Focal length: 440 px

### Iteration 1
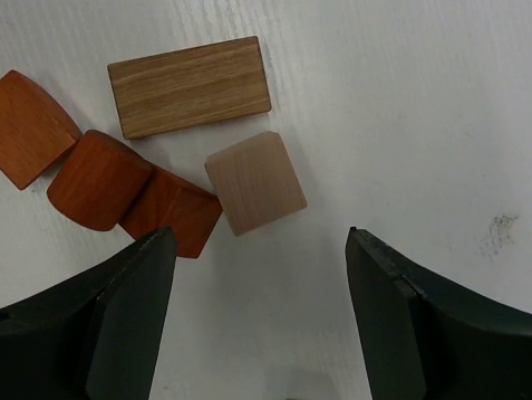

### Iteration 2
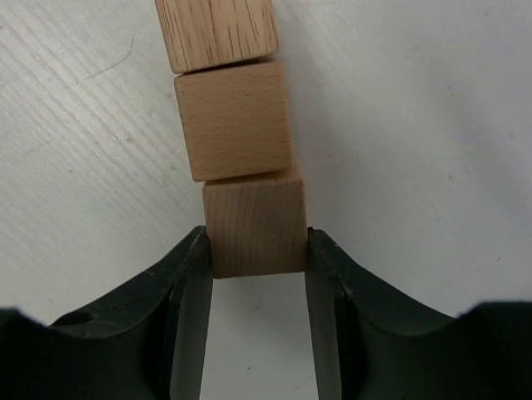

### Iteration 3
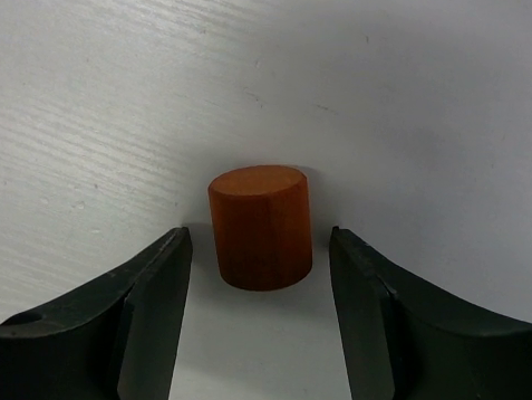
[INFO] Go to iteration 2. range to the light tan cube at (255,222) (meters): 0.130
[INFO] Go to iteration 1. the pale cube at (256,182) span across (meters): 0.030
